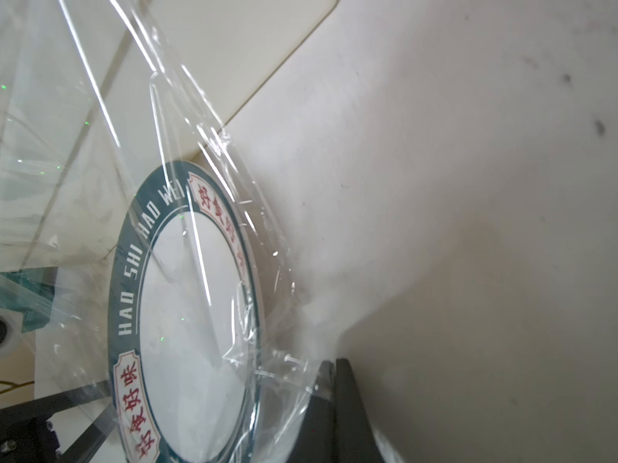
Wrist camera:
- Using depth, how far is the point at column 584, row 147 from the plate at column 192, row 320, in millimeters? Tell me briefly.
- Just about 176 mm.
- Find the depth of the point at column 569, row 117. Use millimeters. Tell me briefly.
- Around 61 mm.
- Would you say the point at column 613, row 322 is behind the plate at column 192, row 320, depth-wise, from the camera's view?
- No
